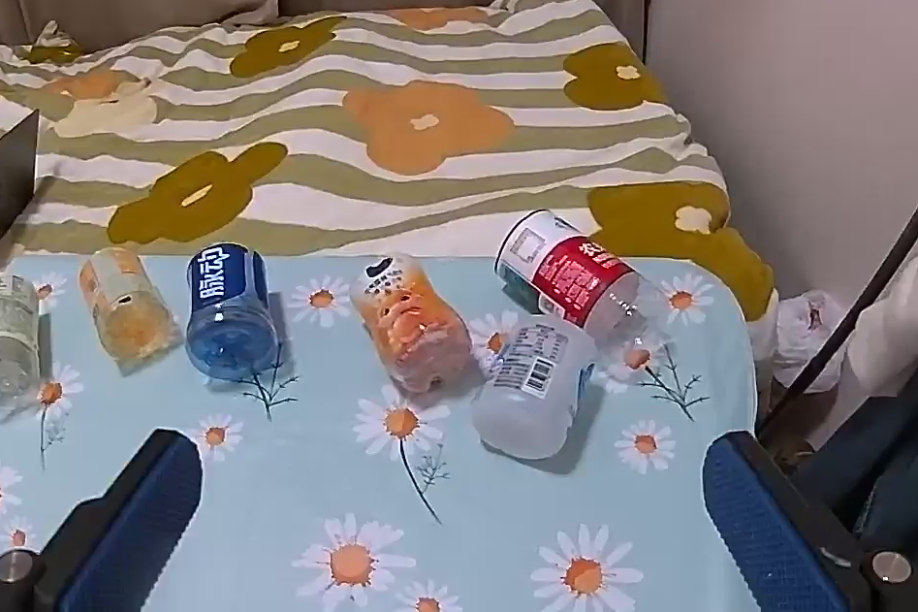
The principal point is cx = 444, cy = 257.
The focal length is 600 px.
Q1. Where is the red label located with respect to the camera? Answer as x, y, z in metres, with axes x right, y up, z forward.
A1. (0.091, -0.001, 0.406)

